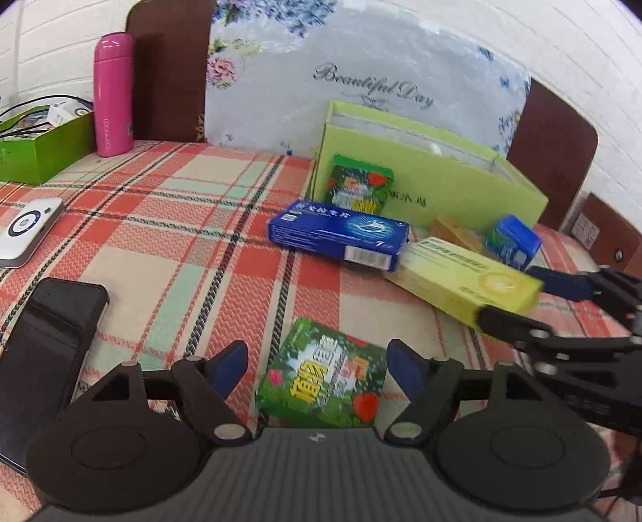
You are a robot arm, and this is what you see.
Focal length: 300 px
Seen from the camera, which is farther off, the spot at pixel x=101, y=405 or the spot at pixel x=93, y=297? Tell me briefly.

The spot at pixel x=93, y=297 is the farther one.

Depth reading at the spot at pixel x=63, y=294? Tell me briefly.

Roughly 6.1 inches from the viewpoint.

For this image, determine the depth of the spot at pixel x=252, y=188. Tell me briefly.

That's 12.3 inches.

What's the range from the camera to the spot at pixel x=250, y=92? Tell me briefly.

Close to 14.3 inches.

